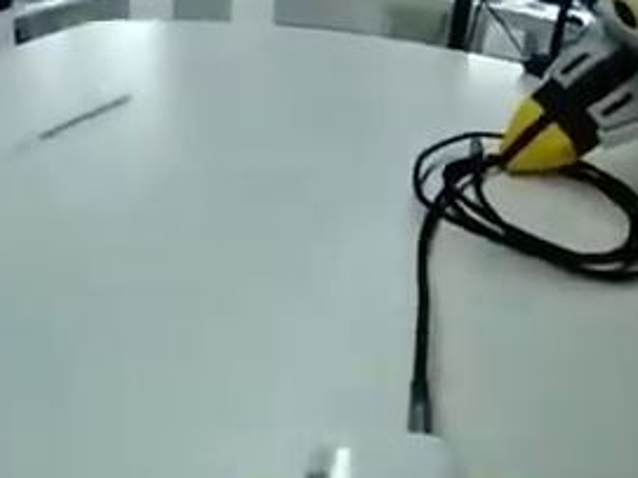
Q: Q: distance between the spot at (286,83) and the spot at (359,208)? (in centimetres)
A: ~26.1 cm.
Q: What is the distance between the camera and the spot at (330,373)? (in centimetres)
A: ~17.4 cm.
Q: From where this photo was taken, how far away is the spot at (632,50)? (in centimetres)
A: ~27.4 cm.
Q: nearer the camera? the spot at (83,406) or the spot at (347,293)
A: The spot at (83,406).
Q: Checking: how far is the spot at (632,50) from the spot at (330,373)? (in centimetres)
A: ~29.5 cm.
